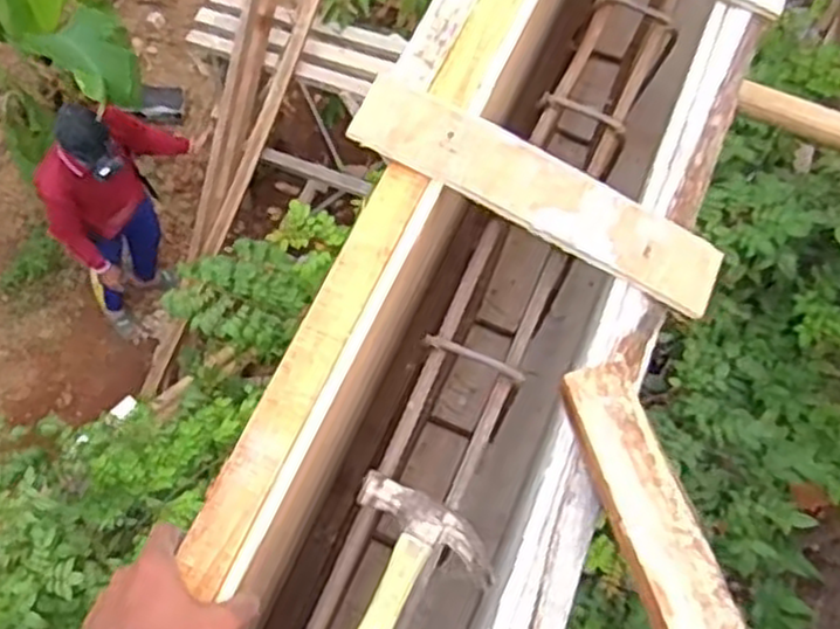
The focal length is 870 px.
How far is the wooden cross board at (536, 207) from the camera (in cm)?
76.2
